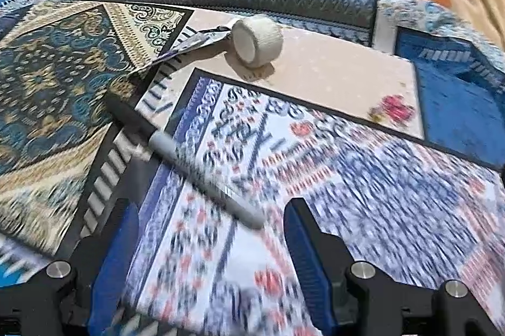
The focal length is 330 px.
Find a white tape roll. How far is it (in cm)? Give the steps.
Position in the image: (256, 40)
Edge pixels: (252, 15), (262, 66)
Size in pixels = √((262 − 252)² + (66 − 15)²) = 52 px
Real size ≈ 3.8 cm
Depth = focal length × real size ÷ size in pixels = 330 × 3.8 ÷ 52 = 24.1 cm
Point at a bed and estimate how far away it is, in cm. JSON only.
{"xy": [453, 207], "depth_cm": 18.8}
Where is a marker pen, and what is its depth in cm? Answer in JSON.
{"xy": [184, 166], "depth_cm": 18.8}
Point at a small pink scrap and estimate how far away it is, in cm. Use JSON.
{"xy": [392, 108], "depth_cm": 23.9}
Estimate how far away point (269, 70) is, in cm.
25.1
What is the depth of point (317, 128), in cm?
22.1
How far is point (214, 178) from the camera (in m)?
0.186
